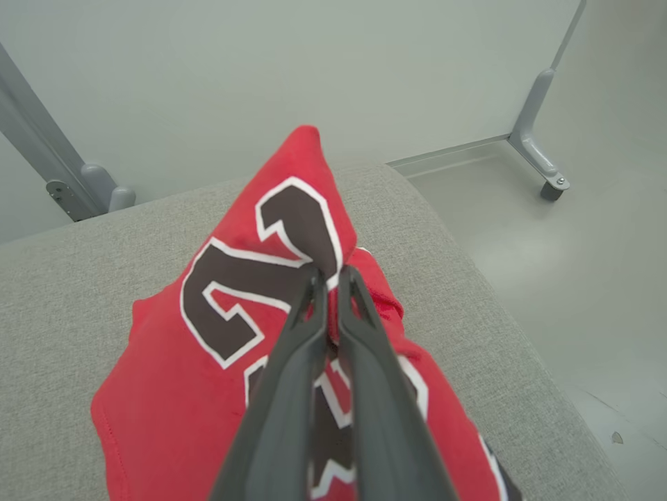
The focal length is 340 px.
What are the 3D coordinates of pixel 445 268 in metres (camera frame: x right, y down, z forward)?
(0.101, 0.016, 0.317)

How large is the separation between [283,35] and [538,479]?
2.037 feet

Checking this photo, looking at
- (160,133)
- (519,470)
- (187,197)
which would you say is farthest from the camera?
(160,133)

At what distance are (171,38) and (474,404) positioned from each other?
58.8 cm

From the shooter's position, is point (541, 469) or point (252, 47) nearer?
point (541, 469)

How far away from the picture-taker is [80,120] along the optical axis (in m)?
0.520

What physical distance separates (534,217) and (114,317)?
2.706ft

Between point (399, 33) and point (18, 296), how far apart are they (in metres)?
0.669

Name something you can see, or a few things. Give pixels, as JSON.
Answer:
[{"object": "red garment", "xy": [173, 390]}, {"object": "caster", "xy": [552, 193]}]

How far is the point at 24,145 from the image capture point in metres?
0.508

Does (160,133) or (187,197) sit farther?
(160,133)

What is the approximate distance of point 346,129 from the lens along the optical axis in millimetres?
726

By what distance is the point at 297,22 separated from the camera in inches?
21.05

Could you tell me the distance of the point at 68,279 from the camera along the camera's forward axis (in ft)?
0.976

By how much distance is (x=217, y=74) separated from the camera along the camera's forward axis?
1.796 feet

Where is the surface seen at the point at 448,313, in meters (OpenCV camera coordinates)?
(0.094, 0.052, 0.286)

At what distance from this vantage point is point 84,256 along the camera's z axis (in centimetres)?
31.5

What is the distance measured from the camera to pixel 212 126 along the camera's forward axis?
2.011ft
